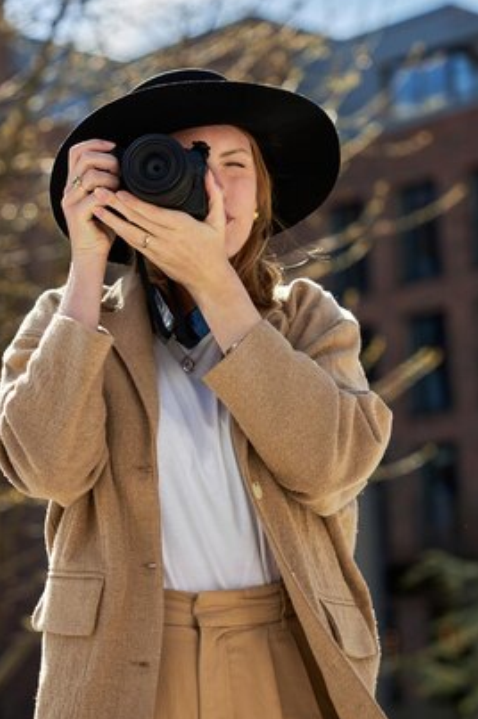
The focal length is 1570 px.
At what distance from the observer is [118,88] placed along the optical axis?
805 cm

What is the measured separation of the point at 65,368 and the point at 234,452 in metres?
0.29

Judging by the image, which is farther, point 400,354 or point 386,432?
point 400,354

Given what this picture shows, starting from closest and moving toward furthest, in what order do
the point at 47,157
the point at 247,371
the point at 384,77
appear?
the point at 247,371 → the point at 47,157 → the point at 384,77

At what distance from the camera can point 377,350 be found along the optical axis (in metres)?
8.93

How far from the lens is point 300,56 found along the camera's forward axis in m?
9.85

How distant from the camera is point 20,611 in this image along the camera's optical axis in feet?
114

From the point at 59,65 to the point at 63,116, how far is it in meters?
0.64

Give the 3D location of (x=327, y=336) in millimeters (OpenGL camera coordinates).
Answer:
(139, 37, -2467)

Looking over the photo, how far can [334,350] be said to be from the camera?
247 centimetres

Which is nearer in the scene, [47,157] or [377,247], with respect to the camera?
[47,157]

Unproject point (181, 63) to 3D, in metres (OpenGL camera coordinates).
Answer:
(-0.31, 1.58, -8.33)

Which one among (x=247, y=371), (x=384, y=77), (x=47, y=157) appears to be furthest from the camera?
(x=384, y=77)

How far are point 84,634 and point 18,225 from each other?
647 cm

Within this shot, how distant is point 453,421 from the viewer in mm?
37667

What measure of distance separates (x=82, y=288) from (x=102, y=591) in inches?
18.1

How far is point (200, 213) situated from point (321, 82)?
754 centimetres

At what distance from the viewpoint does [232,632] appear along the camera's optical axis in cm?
229

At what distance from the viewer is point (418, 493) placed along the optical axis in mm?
38535

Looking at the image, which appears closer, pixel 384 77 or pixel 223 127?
pixel 223 127

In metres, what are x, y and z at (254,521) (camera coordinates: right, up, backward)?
(0.02, -0.24, -2.37)

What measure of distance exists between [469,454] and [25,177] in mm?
28926

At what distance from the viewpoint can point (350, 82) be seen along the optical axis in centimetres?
803
